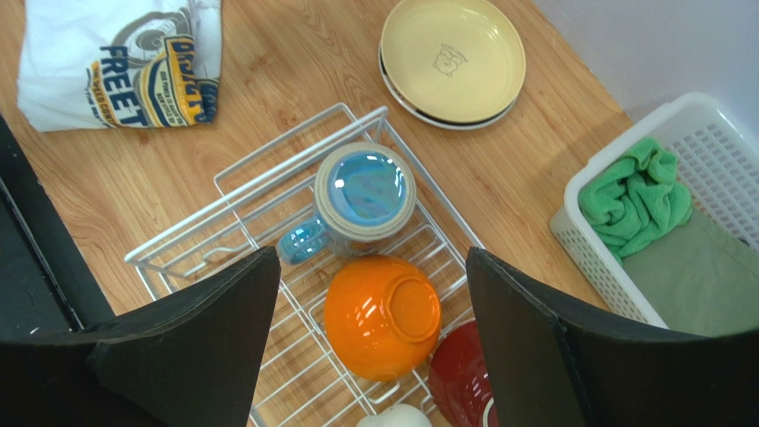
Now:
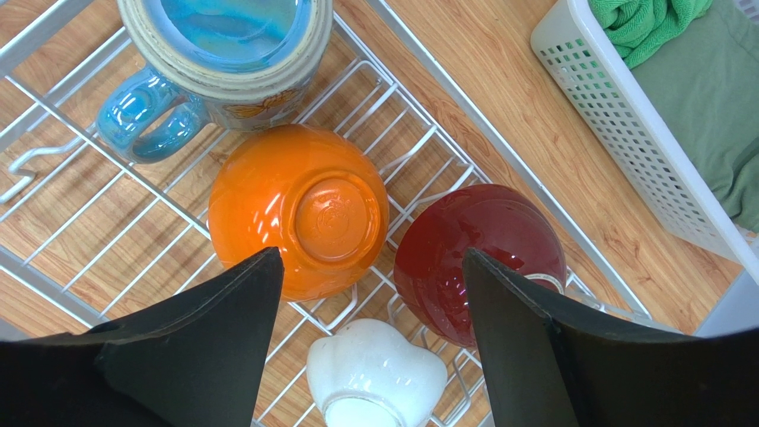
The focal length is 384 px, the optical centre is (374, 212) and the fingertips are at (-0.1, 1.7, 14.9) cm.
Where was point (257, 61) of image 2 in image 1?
[372, 221]
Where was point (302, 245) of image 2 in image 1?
[395, 319]
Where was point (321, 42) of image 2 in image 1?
[408, 214]
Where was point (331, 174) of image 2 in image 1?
[412, 278]
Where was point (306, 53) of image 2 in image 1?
[399, 220]
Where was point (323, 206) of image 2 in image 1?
[407, 297]
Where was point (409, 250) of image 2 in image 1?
[444, 357]
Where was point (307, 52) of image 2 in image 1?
[400, 219]
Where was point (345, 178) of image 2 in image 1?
[419, 282]
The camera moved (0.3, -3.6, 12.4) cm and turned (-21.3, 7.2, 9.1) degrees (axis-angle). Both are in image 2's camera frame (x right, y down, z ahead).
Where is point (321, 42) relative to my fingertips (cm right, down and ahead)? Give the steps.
Match in image 1: (408, 214)
Lens distortion: small
With the camera's turn undone = (408, 214) rotated by (21.3, -7.2, -9.1) degrees = (348, 63)
Parallax in x = 348 - 321 = 27 px
Pixels from centre = 348 - 374 = -26 px
Depth = (focal length · move right - pixels from centre · move ahead) / parallax = (384 · 0.3 - (-26) · 12.4) / 27 = (115.2 - (-322.4)) / 27 = 437.6 / 27 = 16.2 cm
Right of the camera = (x - centre x) · depth / focal length = (321 - 374) · 16.2 / 384 = -2.2 cm
Down from the camera = (y - centre y) · depth / focal length = (42 - 212) · 16.2 / 384 = -7.2 cm
Offset = (right, down, depth) - fingertips = (-2.2, -7.2, 16.2) - (-0.1, 1.7, 14.9) = (-2.1, -8.9, 1.3) cm
Between the fingers? no
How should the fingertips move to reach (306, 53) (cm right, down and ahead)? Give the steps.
Match in image 1: (399, 220)
Lens distortion: small
With the camera's turn undone = (399, 220) rotated by (21.3, -7.2, -9.1) degrees = (339, 71)
Parallax in x = 339 - 306 = 33 px
Pixels from centre = 339 - 374 = -35 px
Depth = (focal length · move right - pixels from centre · move ahead) / parallax = (384 · 0.3 - (-35) · 12.4) / 33 = (115.2 - (-434)) / 33 = 549.2 / 33 = 16.6 cm
Right of the camera = (x - centre x) · depth / focal length = (306 - 374) · 16.6 / 384 = -2.9 cm
Down from the camera = (y - centre y) · depth / focal length = (53 - 212) · 16.6 / 384 = -6.9 cm
Offset = (right, down, depth) - fingertips = (-2.9, -6.9, 16.6) - (-0.1, 1.7, 14.9) = (-2.8, -8.6, 1.7) cm
Between the fingers? no
